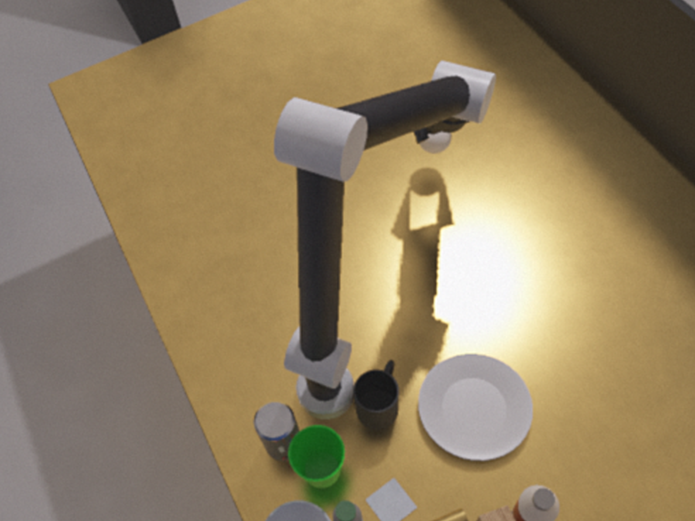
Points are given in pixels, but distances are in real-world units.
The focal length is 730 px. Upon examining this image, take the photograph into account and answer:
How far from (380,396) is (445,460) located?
6.12 inches

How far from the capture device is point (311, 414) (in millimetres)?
1258

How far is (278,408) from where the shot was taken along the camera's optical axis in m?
1.151

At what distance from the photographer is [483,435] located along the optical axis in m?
1.232

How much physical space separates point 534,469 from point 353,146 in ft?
2.212

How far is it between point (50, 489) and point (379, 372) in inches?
48.09

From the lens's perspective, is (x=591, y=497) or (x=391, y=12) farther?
(x=391, y=12)

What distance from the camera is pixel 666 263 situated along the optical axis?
4.560 ft

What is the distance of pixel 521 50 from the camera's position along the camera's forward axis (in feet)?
5.583

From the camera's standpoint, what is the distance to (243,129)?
162.6 centimetres

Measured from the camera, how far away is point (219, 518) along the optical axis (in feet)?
6.193

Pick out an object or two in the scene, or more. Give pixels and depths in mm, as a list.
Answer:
- bottle (536, 510): 1059 mm
- cup (317, 455): 1228 mm
- plate (475, 405): 1260 mm

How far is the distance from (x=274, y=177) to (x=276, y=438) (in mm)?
624

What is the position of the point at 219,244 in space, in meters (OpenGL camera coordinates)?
(-0.260, 0.032, -1.468)

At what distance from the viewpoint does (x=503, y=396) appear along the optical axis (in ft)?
4.153

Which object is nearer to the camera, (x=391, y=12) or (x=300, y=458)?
(x=300, y=458)

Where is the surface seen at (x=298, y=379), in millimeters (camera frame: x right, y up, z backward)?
(-86, -209, -1270)
